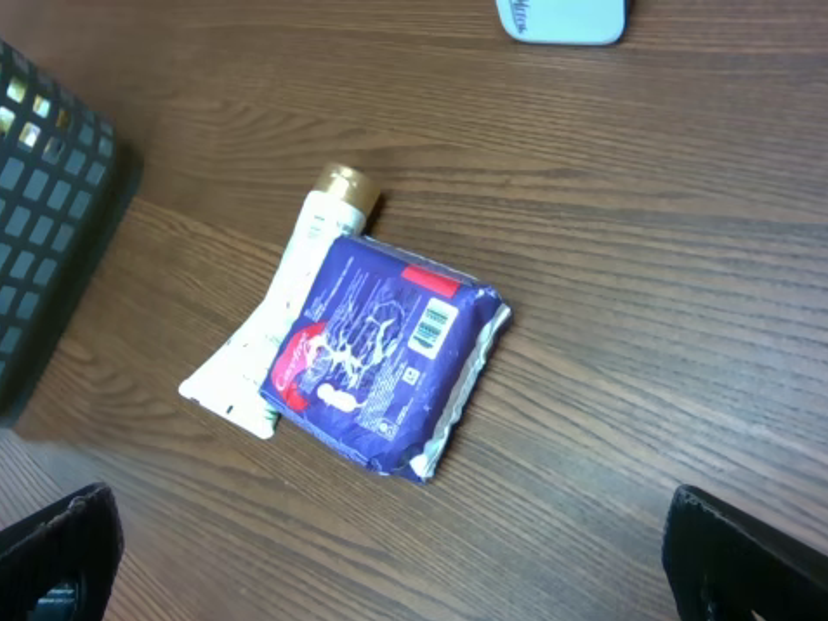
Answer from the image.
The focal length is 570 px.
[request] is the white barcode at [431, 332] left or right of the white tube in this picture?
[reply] right
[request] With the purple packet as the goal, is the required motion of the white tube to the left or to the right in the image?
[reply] right
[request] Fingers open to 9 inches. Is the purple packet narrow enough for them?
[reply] yes
